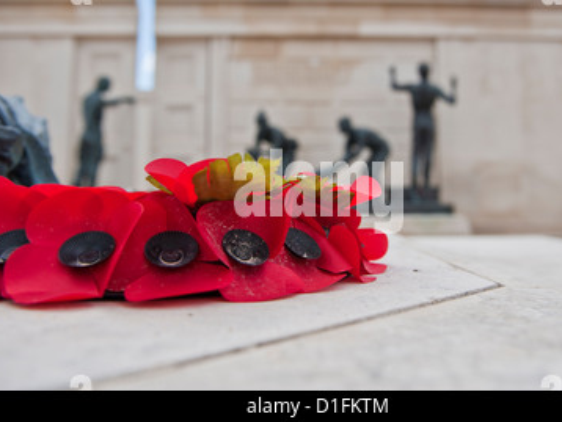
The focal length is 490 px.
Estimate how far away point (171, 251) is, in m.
0.254
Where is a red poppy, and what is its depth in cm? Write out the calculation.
Pixel: (71, 245)
Edges: (13, 298), (126, 196)
Size in pixels = sqrt((126 - 13)**2 + (298 - 196)**2) = 152 px
True size ~ 8.0 cm
Depth = focal length * true size / size in pixels = 490 * 8.0 / 152 = 25.8 cm
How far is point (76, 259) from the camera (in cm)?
24.6
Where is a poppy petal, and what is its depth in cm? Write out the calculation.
Pixel: (179, 281)
Edges: (126, 291), (231, 273)
Size in pixels = sqrt((231 - 126)**2 + (291 - 273)**2) = 107 px
True size ~ 5.5 cm
Depth = focal length * true size / size in pixels = 490 * 5.5 / 107 = 25.2 cm
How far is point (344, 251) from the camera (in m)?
0.340
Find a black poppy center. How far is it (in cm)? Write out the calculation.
Pixel: (87, 250)
Edges: (58, 258), (113, 242)
Size in pixels = sqrt((113 - 58)**2 + (258 - 242)**2) = 57 px
True size ~ 3.0 cm
Depth = focal length * true size / size in pixels = 490 * 3.0 / 57 = 25.8 cm
